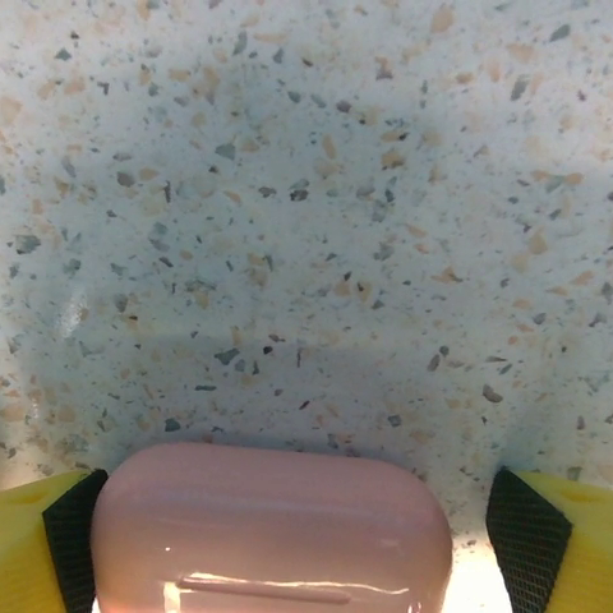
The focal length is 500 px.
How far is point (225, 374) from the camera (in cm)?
8.6
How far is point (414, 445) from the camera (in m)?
0.089
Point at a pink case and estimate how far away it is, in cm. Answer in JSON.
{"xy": [207, 529], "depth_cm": 7.6}
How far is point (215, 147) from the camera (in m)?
0.074
